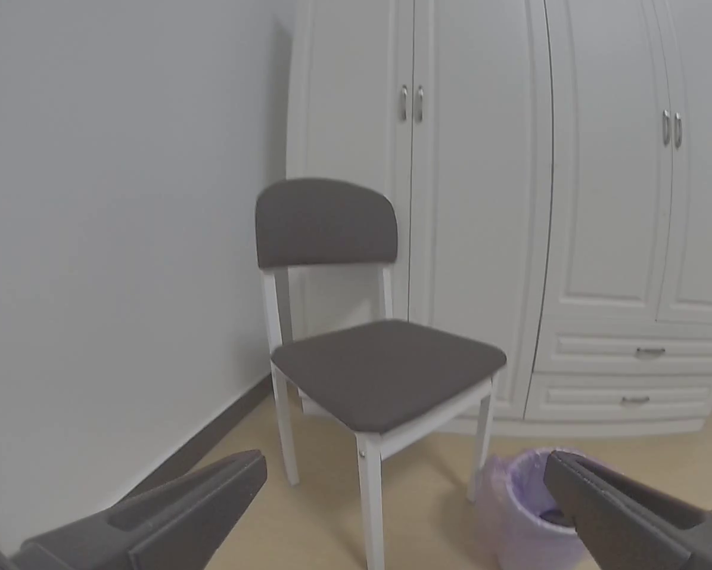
Say the depth of the spot at pixel <358, 400>.
A. 11 cm
B. 43 cm
C. 22 cm
-> B
So how far is the spot at pixel <189, 444> from the spot at pixel <448, 398>?
A. 81 cm
B. 40 cm
-> A
How much extra distance from the camera does the spot at pixel <459, 83> have compared with the spot at pixel <448, 398>?
A. 53 cm
B. 30 cm
C. 10 cm
D. 17 cm
-> B
What's the distance from my viewpoint to the spot at pixel <189, 444>?
A. 46 cm
B. 83 cm
-> B
What's the z-distance of the spot at pixel <277, 396> from the camera?
A. 70 cm
B. 42 cm
-> A
